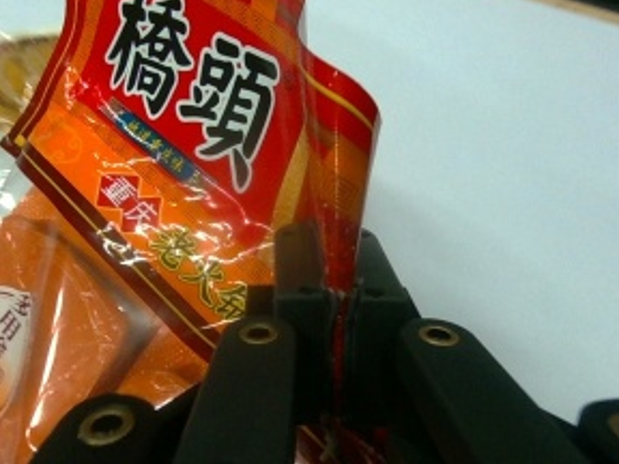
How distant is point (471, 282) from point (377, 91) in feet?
0.405

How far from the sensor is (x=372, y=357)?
0.267 feet

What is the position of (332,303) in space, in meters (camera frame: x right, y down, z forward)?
(0.004, 0.013, 0.083)

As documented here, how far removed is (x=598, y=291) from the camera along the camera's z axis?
20.4cm

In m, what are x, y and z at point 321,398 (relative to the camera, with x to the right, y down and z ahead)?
(0.002, 0.029, 0.082)

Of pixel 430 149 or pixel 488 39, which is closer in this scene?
pixel 430 149

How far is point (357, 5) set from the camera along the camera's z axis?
315mm

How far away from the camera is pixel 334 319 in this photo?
0.083 meters

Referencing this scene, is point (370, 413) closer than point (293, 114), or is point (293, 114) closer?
point (370, 413)

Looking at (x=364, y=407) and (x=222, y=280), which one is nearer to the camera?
(x=364, y=407)

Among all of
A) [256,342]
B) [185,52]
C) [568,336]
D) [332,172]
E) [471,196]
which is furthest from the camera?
[471,196]

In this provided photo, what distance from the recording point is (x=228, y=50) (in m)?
0.118

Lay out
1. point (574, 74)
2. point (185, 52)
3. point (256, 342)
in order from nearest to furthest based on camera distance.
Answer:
point (256, 342), point (185, 52), point (574, 74)

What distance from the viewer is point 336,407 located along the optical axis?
8.4 centimetres

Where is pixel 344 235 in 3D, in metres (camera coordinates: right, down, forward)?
(0.007, 0.001, 0.096)

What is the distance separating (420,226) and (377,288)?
5.47 inches

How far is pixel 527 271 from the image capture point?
207mm

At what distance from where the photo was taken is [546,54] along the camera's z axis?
0.295m

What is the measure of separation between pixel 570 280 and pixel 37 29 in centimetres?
32.9

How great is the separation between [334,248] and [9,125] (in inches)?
8.24

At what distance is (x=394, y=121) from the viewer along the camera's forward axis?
0.255 m

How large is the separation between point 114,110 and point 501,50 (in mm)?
248
